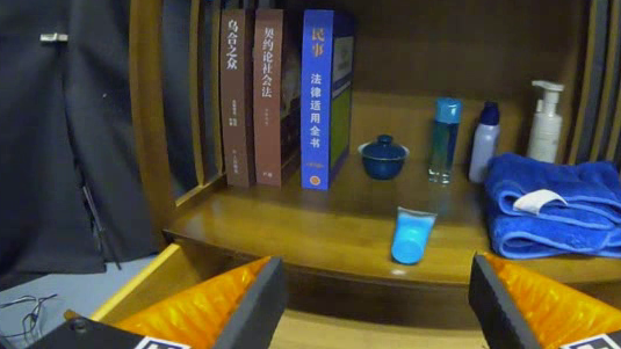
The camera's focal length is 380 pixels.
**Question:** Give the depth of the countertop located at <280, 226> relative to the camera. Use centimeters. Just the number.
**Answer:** 43.1

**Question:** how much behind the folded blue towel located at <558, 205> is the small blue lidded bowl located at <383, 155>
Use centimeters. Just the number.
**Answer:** 20.4

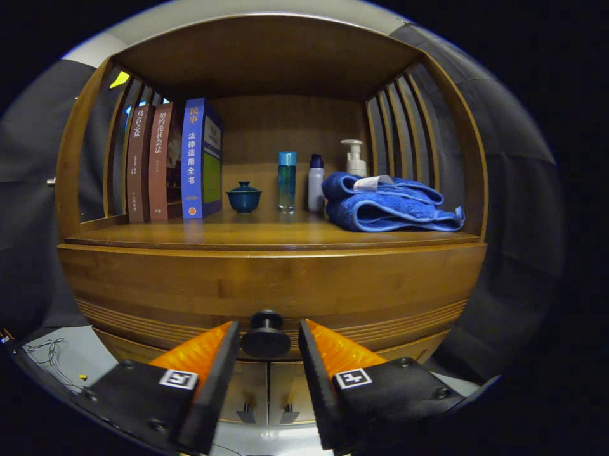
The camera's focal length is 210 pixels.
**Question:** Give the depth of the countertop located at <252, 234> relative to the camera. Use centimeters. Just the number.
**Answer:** 20.4

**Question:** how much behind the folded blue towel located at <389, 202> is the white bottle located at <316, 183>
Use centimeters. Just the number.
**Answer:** 19.0

